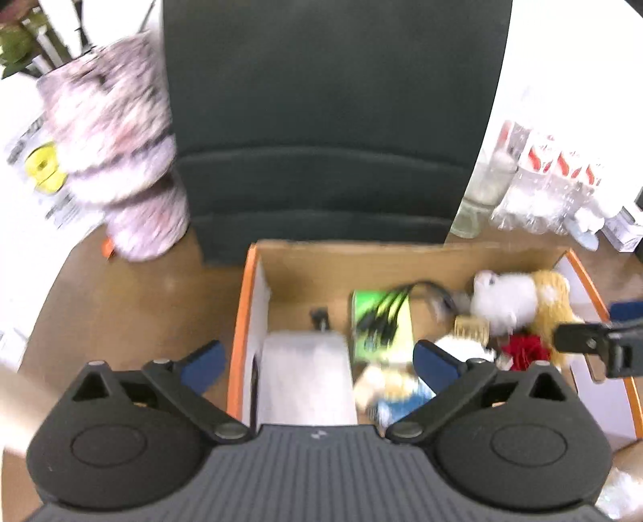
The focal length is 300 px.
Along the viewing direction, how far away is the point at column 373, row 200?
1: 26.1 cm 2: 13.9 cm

1

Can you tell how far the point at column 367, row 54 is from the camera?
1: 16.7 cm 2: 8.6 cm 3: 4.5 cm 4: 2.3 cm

1

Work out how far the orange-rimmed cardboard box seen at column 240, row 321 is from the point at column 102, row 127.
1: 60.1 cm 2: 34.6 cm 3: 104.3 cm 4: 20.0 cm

4

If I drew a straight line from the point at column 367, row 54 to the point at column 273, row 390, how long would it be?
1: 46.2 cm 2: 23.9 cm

2

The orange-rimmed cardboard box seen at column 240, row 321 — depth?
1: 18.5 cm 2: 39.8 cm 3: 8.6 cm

1

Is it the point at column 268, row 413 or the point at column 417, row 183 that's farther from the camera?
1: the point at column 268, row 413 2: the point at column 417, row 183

2

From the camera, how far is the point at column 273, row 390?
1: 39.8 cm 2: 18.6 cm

2

